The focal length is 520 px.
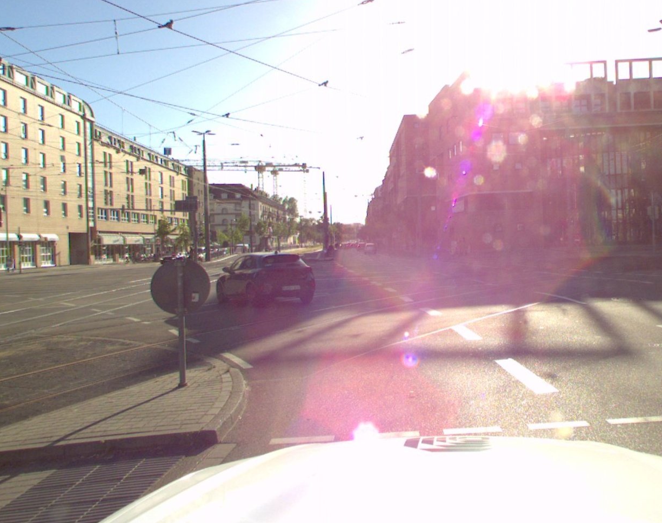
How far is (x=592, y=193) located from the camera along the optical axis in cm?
5513

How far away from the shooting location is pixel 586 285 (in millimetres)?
14258

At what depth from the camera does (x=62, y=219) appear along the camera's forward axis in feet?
242

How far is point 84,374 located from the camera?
8075 mm

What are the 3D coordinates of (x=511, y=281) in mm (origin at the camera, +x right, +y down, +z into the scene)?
(6566, 710, 17910)

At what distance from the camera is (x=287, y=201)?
168 ft

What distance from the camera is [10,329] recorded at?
13389mm

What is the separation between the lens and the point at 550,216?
54017 mm

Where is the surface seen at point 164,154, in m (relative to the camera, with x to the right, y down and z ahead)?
(-6.56, -4.46, 23.65)

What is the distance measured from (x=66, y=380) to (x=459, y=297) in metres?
9.08

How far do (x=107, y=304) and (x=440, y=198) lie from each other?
5761 centimetres

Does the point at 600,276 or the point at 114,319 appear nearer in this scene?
the point at 114,319

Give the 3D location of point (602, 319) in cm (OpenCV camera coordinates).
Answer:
(492, 105, 871)

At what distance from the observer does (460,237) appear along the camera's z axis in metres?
60.3

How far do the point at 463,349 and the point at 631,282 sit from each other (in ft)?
32.8

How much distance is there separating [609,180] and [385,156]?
35.0m

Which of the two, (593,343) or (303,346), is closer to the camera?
(593,343)

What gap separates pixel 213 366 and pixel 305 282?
7520 millimetres

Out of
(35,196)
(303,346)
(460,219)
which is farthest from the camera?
(35,196)

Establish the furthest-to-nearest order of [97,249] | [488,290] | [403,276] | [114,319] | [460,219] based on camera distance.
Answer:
[97,249] > [460,219] > [403,276] > [488,290] > [114,319]

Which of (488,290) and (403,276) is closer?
(488,290)

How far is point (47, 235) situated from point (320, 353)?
70.4 meters

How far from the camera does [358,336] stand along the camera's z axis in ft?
29.1
